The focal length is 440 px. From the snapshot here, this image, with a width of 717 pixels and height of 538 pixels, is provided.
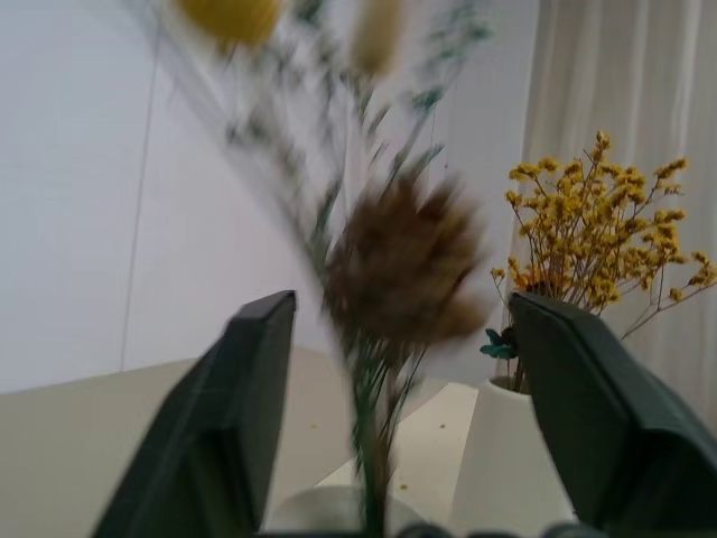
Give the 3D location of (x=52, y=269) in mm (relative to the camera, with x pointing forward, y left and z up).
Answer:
(549, 384, 3)

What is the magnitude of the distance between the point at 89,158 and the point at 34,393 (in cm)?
30.8

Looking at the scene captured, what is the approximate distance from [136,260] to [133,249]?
0.056 feet

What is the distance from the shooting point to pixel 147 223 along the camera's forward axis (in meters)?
0.66

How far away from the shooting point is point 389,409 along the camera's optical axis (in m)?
0.20

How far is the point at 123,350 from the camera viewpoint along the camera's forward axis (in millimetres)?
650

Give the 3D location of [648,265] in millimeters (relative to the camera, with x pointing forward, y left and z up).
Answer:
(297, -197, 5)

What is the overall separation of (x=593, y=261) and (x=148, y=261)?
60.9cm

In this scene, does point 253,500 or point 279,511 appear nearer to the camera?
point 253,500

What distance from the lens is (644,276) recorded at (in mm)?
307

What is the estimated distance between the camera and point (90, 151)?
576 mm

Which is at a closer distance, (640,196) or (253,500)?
(253,500)

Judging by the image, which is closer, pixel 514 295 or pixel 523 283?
pixel 514 295

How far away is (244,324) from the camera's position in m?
0.08

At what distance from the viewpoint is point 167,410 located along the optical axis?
0.07m

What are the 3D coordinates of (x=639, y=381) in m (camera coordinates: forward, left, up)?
(0.068, -0.043, -0.017)

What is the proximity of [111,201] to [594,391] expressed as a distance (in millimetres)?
670

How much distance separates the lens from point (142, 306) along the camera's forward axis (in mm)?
671

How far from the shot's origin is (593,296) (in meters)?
0.29

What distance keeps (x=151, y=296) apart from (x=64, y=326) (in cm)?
13.4

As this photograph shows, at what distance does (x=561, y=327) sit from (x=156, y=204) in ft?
2.28

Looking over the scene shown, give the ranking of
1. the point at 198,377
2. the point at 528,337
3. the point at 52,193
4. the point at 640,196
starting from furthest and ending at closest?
the point at 52,193 → the point at 640,196 → the point at 528,337 → the point at 198,377

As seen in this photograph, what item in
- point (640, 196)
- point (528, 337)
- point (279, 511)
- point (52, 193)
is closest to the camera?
point (528, 337)
